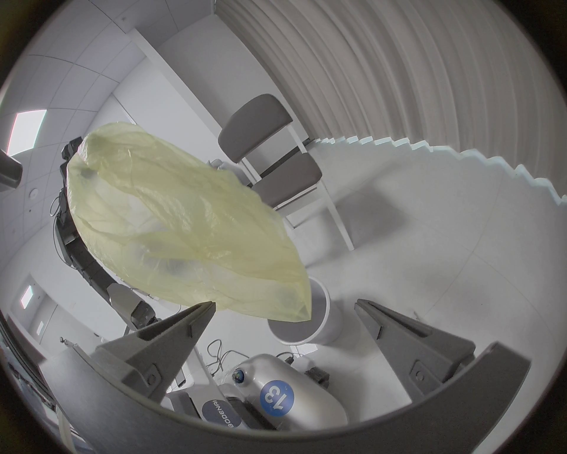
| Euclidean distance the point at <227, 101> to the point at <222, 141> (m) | 1.86 |
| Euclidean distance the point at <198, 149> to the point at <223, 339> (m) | 2.37 |
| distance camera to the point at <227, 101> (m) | 1.81 |
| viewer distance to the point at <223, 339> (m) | 0.78 |
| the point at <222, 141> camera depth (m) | 0.72 |
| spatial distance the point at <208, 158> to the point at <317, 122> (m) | 1.67 |
